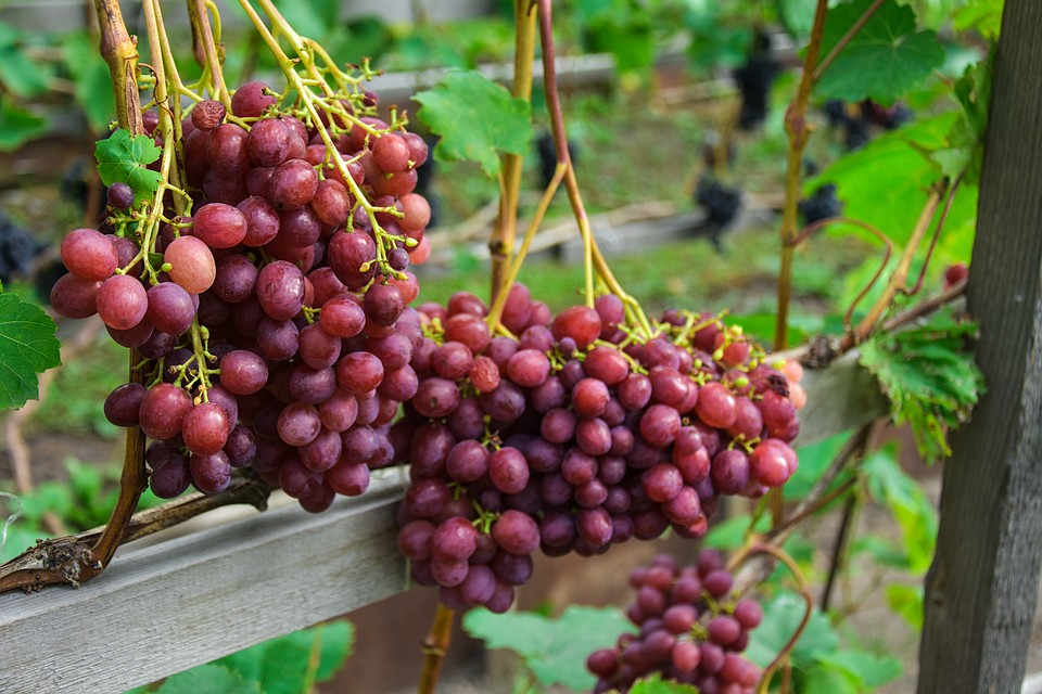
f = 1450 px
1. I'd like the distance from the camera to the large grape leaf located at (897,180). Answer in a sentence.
Looking through the camera, the large grape leaf located at (897,180) is about 42.7 inches away.
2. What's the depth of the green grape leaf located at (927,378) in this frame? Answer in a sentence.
Looking through the camera, the green grape leaf located at (927,378) is about 35.2 inches away.
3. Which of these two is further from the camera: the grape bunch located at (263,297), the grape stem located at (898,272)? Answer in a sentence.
Depth comparison of the grape bunch located at (263,297) and the grape stem located at (898,272): the farther is the grape stem.
